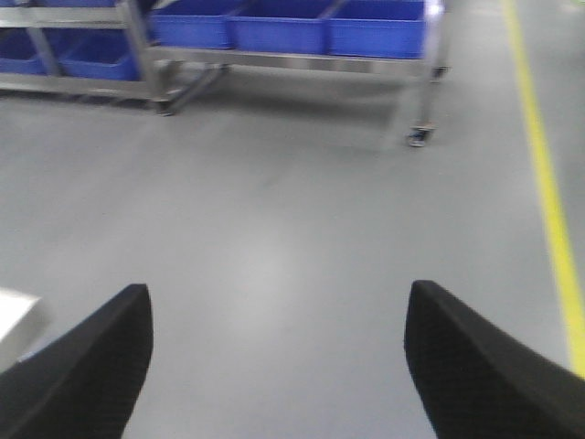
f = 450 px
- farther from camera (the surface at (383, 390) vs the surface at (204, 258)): the surface at (204, 258)
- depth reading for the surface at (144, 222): 6 feet
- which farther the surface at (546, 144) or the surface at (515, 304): the surface at (546, 144)
